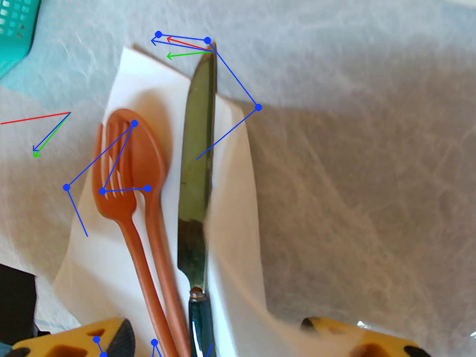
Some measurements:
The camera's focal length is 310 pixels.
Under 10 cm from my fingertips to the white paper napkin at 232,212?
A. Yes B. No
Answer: A
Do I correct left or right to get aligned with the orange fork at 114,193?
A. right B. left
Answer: B
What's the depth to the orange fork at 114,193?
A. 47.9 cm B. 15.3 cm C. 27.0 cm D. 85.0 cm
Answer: B
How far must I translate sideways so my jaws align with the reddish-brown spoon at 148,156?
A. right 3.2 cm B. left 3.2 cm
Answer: B
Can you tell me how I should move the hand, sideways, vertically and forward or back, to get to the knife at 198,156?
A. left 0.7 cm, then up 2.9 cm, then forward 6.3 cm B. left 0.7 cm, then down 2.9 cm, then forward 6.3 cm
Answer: A
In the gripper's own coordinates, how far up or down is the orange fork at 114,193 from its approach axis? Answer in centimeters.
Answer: up 0.5 cm
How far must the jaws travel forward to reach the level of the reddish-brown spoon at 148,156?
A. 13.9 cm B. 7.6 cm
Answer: B
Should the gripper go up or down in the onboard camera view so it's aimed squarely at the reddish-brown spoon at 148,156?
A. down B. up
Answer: B
